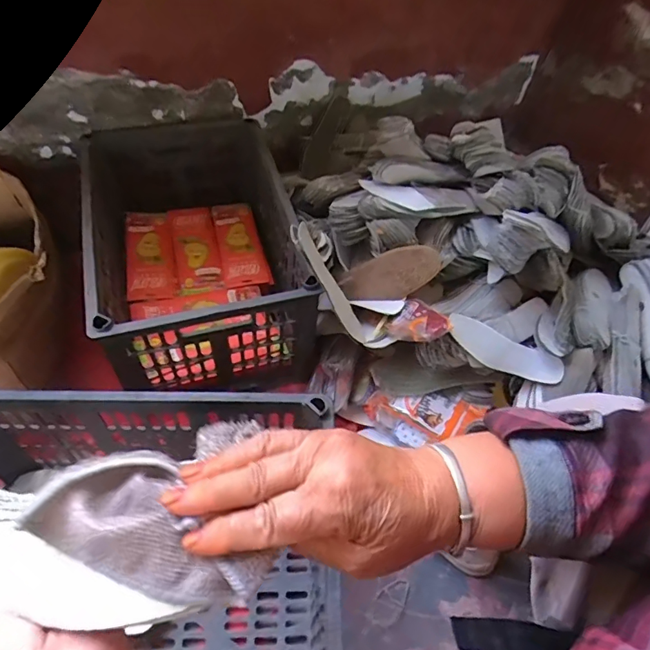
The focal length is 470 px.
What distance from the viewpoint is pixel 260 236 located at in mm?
1074

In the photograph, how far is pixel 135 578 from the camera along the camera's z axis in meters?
0.227

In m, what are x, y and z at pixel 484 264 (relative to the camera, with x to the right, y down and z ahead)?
(0.292, -0.111, 0.863)

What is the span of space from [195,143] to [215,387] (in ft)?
1.742

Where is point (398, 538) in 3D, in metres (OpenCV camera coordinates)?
(0.036, 0.105, 0.232)

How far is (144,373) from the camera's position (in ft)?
2.558

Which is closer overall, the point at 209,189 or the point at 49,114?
the point at 49,114

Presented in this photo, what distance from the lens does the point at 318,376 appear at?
85.4 cm

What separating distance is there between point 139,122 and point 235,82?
0.220 m

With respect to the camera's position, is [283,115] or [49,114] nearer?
[49,114]

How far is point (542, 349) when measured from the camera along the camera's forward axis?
76.1 centimetres

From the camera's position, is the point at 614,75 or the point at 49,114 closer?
the point at 49,114

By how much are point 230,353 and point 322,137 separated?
619 millimetres

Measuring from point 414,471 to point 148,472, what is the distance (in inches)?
5.63

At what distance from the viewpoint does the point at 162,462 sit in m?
0.256

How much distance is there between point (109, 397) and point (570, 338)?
2.270 feet

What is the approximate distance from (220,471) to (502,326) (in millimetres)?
642

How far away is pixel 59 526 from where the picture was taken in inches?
9.16

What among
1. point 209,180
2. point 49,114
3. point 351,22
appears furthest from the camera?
point 351,22

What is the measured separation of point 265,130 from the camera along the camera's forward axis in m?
1.141

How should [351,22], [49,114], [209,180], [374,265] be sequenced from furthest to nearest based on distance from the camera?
[351,22], [209,180], [49,114], [374,265]

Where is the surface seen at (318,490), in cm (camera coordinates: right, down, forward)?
(-0.3, 8.0, 22.8)

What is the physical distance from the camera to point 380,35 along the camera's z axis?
4.051 feet
